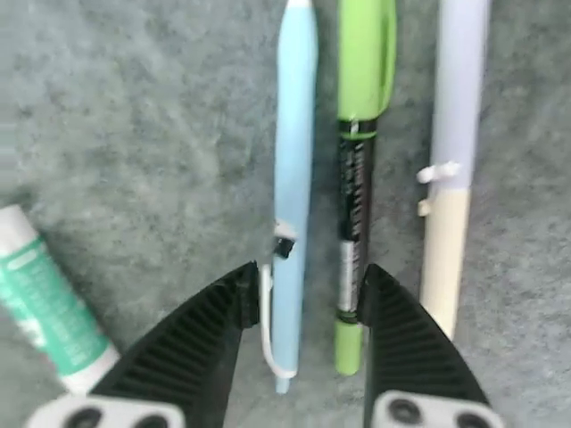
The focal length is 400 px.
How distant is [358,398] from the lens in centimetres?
17.7

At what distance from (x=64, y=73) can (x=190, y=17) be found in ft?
0.14

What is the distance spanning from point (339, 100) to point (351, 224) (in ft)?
0.13

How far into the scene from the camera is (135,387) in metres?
0.08

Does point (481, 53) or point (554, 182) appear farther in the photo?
point (554, 182)

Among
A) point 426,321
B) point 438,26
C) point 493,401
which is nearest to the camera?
point 426,321

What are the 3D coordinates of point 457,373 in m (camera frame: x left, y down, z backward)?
(-0.035, 0.034, -0.086)

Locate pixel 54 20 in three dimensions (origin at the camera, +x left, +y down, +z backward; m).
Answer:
(0.070, -0.057, -0.118)

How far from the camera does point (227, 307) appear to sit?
10.8 centimetres

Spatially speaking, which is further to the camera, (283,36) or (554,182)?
(554,182)

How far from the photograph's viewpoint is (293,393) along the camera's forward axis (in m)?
0.17

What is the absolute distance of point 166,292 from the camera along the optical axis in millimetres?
154

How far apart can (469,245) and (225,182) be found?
0.304 feet

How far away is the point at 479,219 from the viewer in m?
0.15

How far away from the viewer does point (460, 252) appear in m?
0.14

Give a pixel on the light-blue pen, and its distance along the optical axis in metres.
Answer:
[294,134], 0.122 metres

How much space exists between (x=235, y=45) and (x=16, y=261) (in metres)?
0.10

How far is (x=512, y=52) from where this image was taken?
12.6 cm
